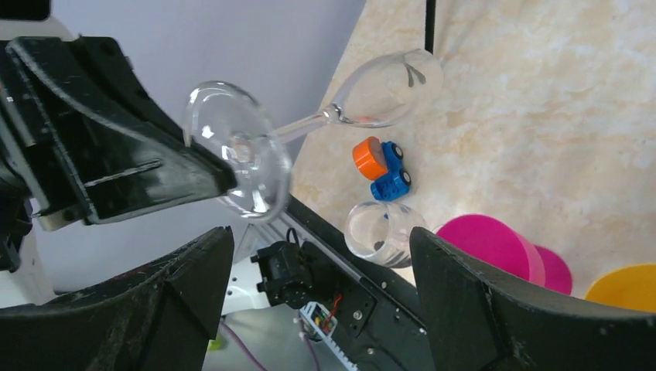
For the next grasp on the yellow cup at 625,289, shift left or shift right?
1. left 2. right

2

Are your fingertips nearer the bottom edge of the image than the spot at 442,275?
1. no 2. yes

1

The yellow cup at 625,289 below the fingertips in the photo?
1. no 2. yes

2

